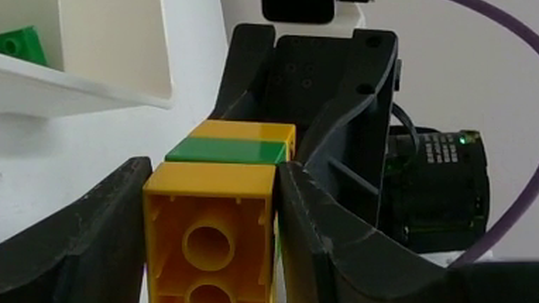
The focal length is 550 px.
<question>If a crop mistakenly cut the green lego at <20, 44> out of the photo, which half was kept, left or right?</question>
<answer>Right</answer>
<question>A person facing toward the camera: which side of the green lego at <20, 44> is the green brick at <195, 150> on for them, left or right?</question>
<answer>Left</answer>
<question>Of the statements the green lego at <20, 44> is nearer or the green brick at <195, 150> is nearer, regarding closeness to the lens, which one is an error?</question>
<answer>The green lego is nearer</answer>
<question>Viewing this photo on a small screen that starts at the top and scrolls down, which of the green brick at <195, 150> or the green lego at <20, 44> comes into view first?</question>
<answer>The green lego</answer>
